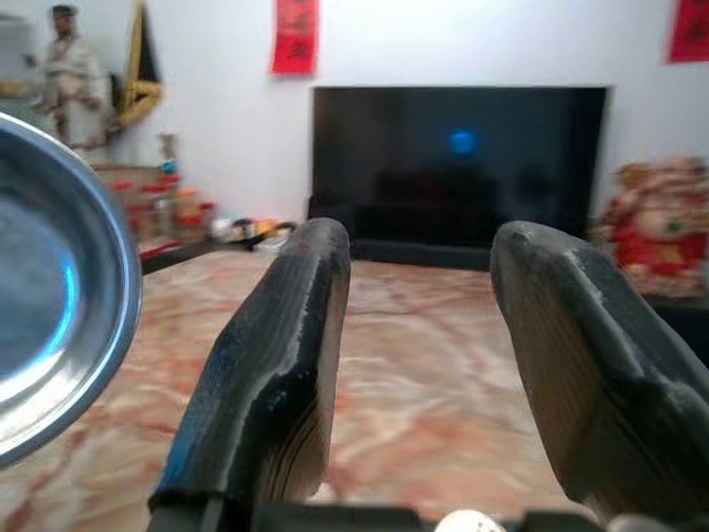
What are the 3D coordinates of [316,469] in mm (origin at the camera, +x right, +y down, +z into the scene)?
(-6, 32, 70)

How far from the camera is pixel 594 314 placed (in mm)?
62

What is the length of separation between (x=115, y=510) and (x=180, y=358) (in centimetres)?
24.2

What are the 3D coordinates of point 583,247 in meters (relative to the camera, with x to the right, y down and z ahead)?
(0.038, -0.002, 0.074)

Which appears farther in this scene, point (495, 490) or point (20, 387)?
point (495, 490)

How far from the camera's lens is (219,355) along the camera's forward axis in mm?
61

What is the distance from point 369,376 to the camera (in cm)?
51.3

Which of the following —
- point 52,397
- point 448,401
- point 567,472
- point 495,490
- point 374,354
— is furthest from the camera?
point 374,354

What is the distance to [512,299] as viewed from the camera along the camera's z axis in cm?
8.7

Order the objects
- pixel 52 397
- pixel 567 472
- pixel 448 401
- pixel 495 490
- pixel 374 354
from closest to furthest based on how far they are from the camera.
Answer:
pixel 567 472 < pixel 52 397 < pixel 495 490 < pixel 448 401 < pixel 374 354

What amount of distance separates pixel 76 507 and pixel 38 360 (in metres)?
0.17

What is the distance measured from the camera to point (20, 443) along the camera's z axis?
0.18m

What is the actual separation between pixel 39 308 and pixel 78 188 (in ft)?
0.20

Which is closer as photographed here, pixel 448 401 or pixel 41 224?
pixel 41 224

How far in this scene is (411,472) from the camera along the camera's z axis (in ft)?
1.18

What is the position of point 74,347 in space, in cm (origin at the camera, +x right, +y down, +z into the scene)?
(-13.3, 4.1, 21.4)

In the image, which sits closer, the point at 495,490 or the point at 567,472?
the point at 567,472

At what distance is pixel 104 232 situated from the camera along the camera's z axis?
0.719 ft

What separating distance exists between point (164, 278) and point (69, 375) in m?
0.73

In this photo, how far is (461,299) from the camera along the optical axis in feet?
2.65

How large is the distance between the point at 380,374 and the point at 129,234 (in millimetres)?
365

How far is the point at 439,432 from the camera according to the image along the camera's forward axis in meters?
0.41

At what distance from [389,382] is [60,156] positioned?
1.256ft
